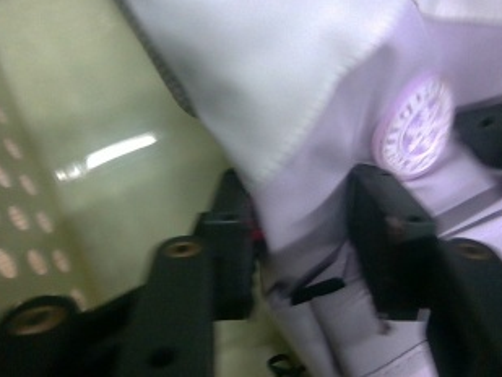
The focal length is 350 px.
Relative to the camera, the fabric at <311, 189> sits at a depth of 8 cm.
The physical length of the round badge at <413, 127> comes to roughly 3 cm.
